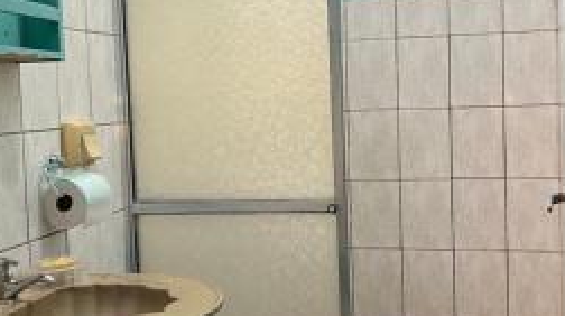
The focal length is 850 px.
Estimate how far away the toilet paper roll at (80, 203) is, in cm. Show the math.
Opposite edges: (40, 200), (112, 200)
Physical size: about 16.4 cm
Apparent size = 112 - 40 = 72 px
Depth = focal length * physical size / apparent size = 850 * 16.4 / 72 = 193.6 cm
